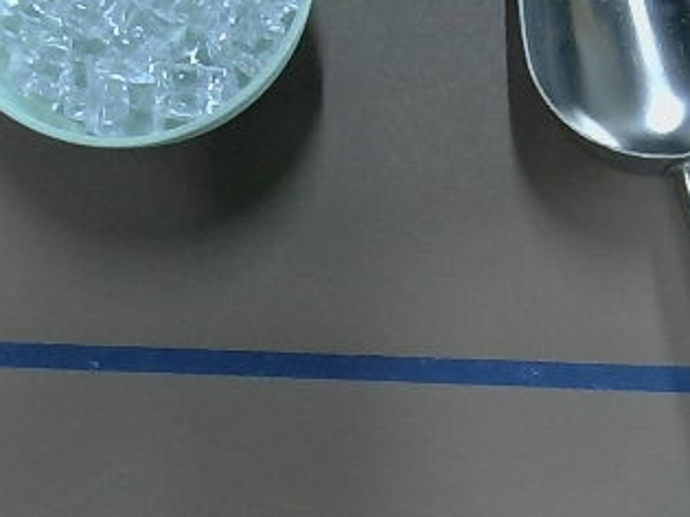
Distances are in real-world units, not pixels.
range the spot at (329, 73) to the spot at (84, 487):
19cm
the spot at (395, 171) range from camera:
39cm
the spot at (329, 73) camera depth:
40cm
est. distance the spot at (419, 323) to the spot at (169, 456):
11cm
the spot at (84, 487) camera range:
39cm
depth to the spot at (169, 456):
39cm
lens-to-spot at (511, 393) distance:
38cm
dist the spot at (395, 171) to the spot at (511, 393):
10cm
